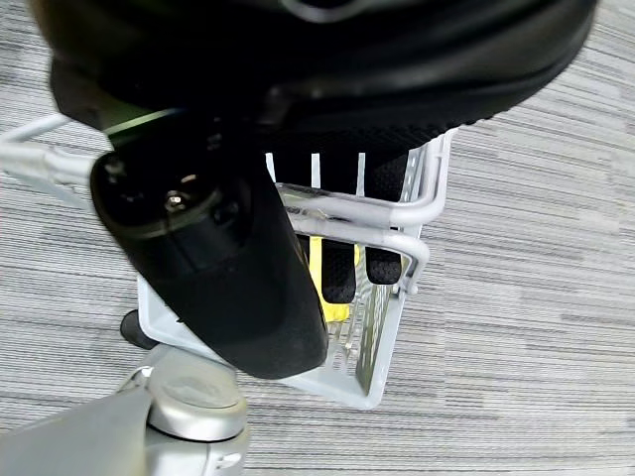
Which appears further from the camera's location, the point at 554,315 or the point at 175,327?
the point at 554,315

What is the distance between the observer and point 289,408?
1.846 ft

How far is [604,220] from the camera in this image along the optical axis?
0.765m

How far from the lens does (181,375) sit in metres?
0.265

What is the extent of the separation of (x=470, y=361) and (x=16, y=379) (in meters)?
0.849

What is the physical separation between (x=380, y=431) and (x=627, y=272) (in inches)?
29.27

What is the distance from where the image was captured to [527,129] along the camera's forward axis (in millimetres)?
782

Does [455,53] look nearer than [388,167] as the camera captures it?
Yes

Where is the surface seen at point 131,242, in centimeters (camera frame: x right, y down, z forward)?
(-2.9, -0.1, 4.7)

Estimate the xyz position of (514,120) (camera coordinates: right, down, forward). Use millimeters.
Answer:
(516, -327, 781)

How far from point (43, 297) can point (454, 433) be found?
32.25 inches

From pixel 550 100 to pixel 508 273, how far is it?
1.687ft

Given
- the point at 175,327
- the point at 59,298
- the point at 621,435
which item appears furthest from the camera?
the point at 621,435

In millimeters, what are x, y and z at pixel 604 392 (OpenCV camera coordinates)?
(661, 337, 673)

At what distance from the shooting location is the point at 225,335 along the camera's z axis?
6.5 cm

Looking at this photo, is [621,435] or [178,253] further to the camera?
[621,435]

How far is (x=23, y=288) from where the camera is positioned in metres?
0.522

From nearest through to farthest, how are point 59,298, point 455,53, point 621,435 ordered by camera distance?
point 455,53
point 59,298
point 621,435

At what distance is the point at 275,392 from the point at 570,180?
88.2 centimetres

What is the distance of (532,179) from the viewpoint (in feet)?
2.468

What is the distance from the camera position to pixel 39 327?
0.516 meters

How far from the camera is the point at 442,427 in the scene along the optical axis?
60.1 centimetres

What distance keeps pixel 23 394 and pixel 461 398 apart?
0.808 m
